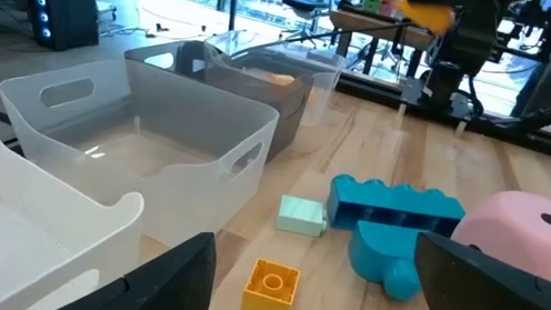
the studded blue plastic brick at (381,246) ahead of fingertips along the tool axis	151 millimeters
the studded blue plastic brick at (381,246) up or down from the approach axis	down
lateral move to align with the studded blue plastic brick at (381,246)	61 millimeters right
